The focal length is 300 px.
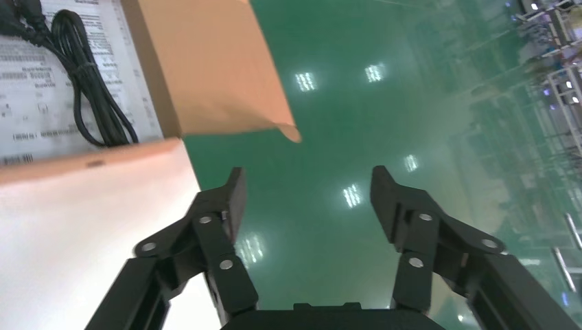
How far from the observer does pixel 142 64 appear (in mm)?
364

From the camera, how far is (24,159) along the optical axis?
287 millimetres

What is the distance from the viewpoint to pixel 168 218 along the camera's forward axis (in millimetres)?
368

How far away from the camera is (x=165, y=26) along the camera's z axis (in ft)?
1.16

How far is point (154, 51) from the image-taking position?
34.3cm

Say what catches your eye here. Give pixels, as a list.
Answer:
- cable (83, 103)

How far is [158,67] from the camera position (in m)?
0.34
